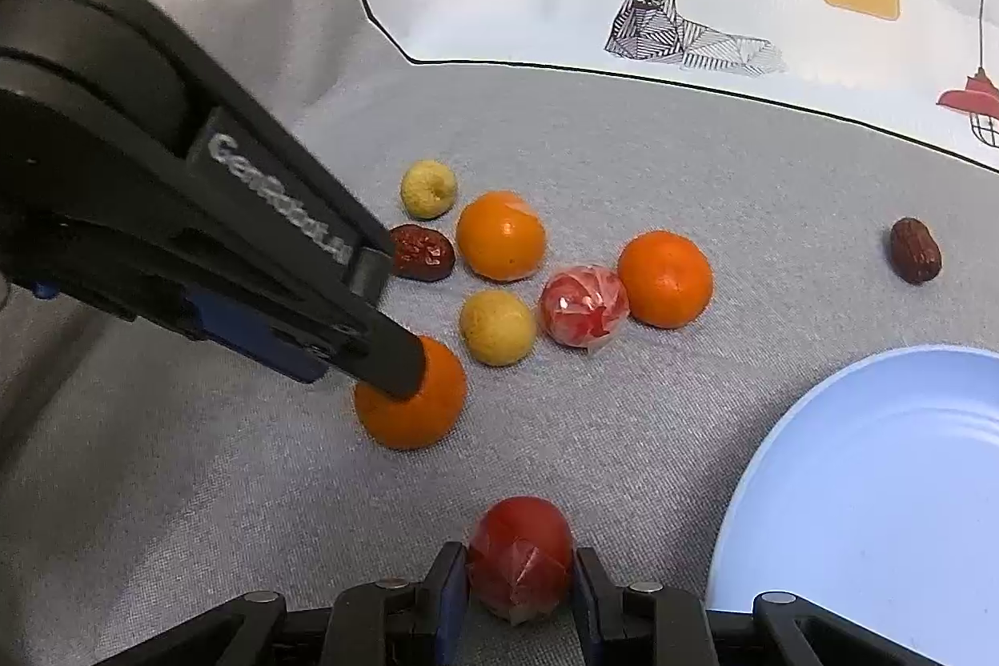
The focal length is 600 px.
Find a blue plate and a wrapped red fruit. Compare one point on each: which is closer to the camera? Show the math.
Blue plate: pixel (950, 523), depth ≈ 16.2 cm
Wrapped red fruit: pixel (521, 555), depth ≈ 13.6 cm
Comparison: 13.6 < 16.2
Closer to the camera: wrapped red fruit
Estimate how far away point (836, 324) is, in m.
0.216
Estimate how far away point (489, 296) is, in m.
0.212
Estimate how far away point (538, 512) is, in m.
0.145
